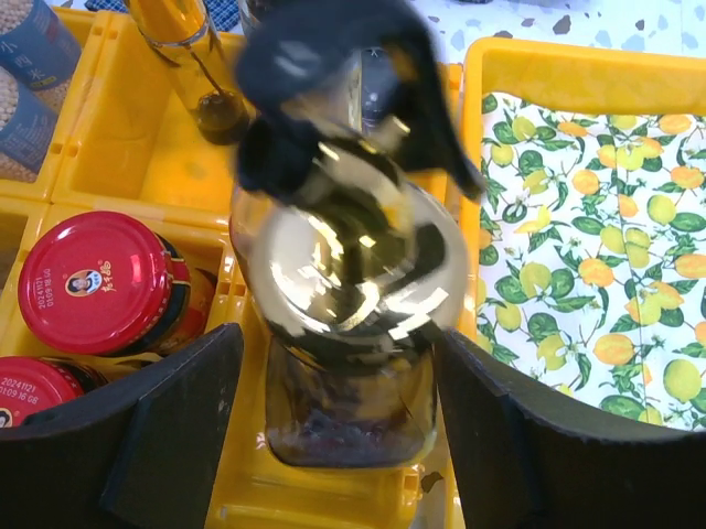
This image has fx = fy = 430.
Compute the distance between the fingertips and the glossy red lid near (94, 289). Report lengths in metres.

The glossy red lid near (94, 289) is located 0.117 m from the end effector's fingertips.

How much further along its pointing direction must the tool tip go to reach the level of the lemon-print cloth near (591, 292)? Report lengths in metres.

Along the tool axis, the lemon-print cloth near (591, 292) sits beyond the tool tip by 0.101 m.

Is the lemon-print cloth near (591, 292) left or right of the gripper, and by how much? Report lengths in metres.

The sideways correction needed to align the end effector with the lemon-print cloth near (591, 292) is 0.168 m right.

